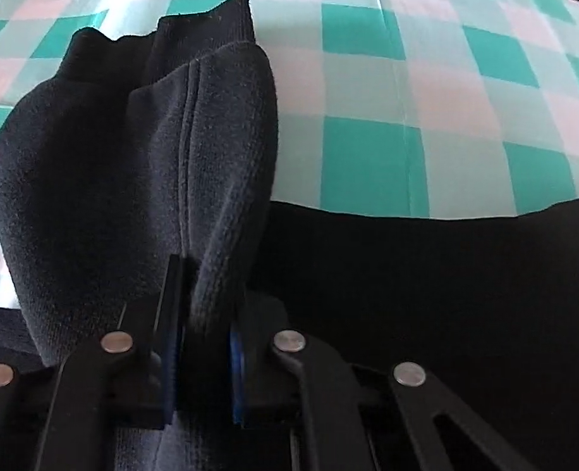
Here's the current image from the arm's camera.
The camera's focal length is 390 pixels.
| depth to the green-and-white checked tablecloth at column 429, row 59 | 0.234m. |
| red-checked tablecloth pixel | No red-checked tablecloth in this image. |
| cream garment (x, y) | Not in the image. |
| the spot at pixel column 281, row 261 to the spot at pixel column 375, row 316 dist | 0.047m. |
